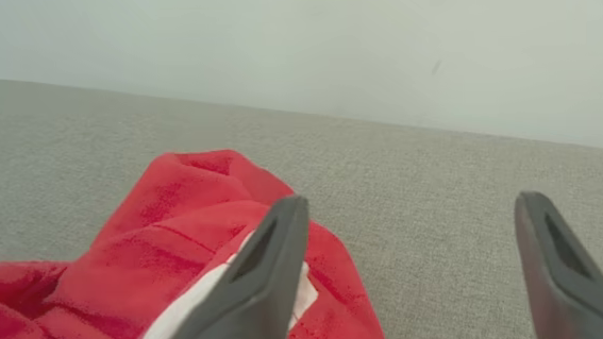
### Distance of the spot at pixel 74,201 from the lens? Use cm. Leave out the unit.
35.1

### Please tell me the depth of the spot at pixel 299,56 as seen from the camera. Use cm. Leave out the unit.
62.2

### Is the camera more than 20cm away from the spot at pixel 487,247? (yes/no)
yes

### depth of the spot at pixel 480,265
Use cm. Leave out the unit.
25.9

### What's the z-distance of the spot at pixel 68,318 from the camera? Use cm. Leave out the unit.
20.5

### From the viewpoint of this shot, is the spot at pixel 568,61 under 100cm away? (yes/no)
yes

